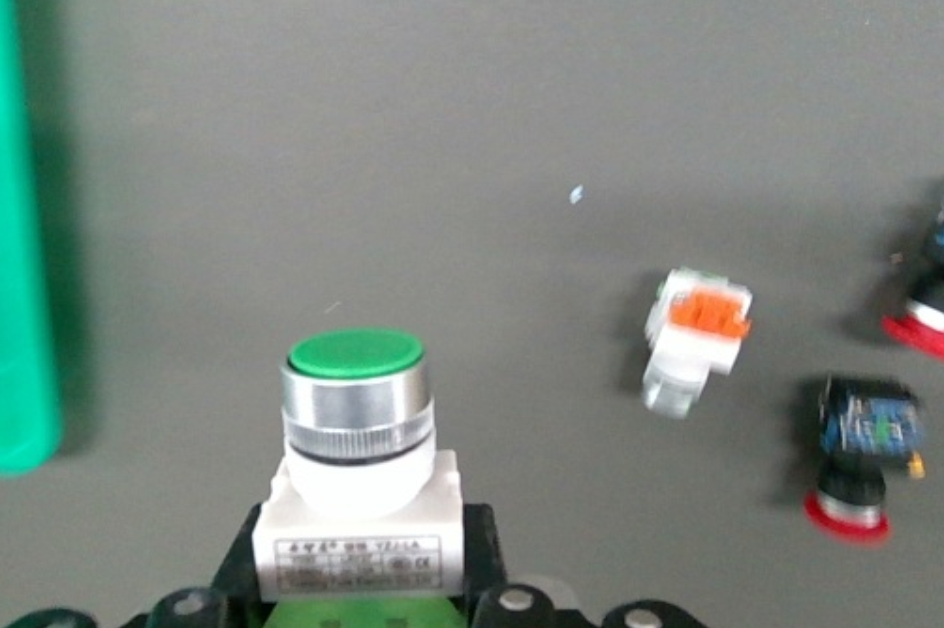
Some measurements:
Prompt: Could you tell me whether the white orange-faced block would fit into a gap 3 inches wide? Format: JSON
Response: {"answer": true}

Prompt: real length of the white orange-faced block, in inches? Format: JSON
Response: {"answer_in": 2.7}

